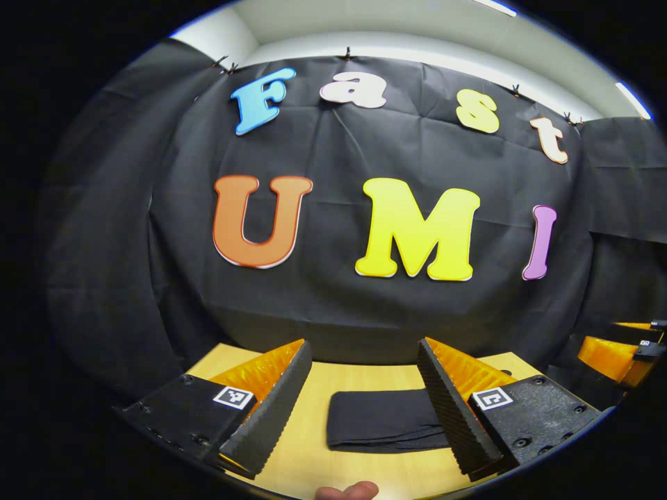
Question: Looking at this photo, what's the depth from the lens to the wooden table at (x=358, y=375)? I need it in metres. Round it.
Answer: It's 0.54 m away.

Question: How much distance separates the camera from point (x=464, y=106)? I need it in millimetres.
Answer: Around 469 mm.

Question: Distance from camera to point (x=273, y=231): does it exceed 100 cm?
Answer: No

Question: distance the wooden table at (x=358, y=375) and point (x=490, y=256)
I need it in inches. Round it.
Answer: About 21 in apart.

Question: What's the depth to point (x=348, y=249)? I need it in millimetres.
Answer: Around 520 mm.

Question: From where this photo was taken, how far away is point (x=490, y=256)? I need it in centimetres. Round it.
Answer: Roughly 48 cm from the viewpoint.

